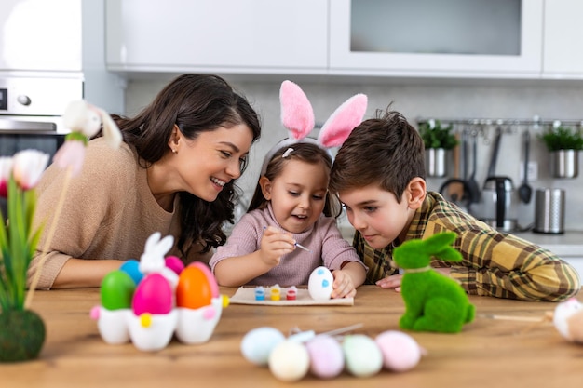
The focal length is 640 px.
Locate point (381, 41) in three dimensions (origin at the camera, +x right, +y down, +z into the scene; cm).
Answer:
(37, -62, 262)

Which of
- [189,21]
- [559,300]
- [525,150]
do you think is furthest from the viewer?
[525,150]

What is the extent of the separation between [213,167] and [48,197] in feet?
1.29

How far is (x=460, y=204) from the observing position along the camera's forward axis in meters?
2.96

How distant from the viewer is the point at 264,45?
254cm

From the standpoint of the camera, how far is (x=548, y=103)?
3.03 metres

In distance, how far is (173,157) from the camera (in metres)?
1.64

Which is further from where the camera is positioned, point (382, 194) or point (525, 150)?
point (525, 150)

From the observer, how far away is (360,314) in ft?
3.51

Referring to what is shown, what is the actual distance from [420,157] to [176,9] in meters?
1.40

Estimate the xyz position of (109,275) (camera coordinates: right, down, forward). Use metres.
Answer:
(-0.24, 0.11, 0.85)

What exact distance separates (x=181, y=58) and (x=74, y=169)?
1.80 metres

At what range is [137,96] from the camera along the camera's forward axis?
9.62ft

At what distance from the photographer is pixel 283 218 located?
1600mm

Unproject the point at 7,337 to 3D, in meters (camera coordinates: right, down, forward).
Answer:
(-0.34, 0.17, 0.77)

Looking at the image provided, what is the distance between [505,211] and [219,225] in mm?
1481

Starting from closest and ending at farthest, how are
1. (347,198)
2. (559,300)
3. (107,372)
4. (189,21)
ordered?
(107,372)
(559,300)
(347,198)
(189,21)

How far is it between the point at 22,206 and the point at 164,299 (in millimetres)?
219

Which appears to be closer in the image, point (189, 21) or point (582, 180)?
point (189, 21)

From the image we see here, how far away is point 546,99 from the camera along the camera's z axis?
119 inches

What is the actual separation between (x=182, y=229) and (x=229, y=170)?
0.32 meters

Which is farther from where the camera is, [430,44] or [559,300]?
[430,44]

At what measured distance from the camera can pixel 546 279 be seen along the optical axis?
1188mm
